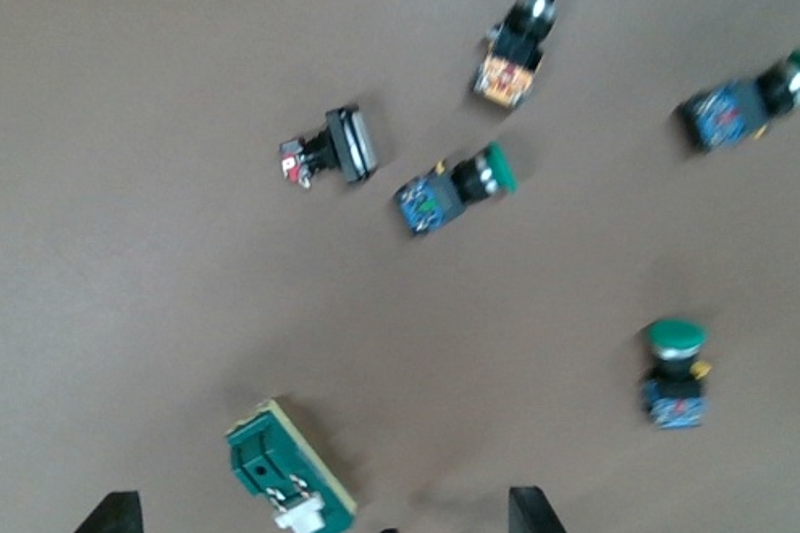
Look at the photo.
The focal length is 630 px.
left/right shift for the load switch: left by 1.8 in
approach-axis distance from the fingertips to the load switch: 11.8 in
